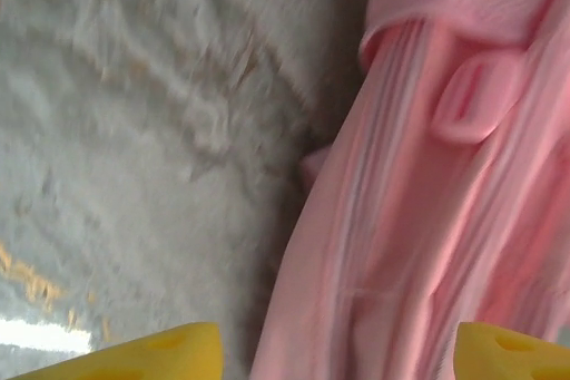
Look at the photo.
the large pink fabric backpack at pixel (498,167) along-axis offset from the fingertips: 7.3 centimeters
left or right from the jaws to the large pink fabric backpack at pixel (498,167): Right
